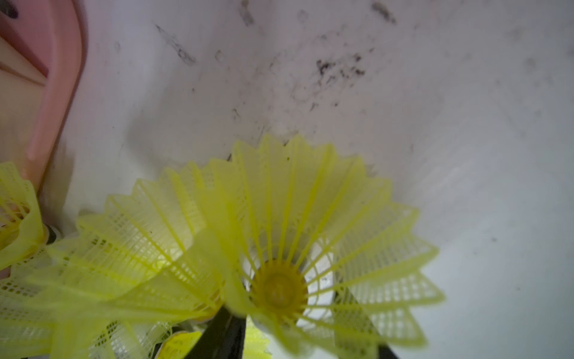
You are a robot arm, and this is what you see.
In the image from the wrist camera, what shift lines the gripper up on the pink tray seen at column 52, row 44?
A: 10.8cm to the left, 9.8cm down B: 10.8cm to the right, 9.8cm up C: 10.8cm to the right, 9.8cm down D: 10.8cm to the left, 9.8cm up
Answer:
D
How deep is the pink tray seen at column 52, row 44 relative to the fingertips, in the gripper's pointing direction?
A: 2.5cm B: 1.4cm C: 4.4cm
Answer:
C
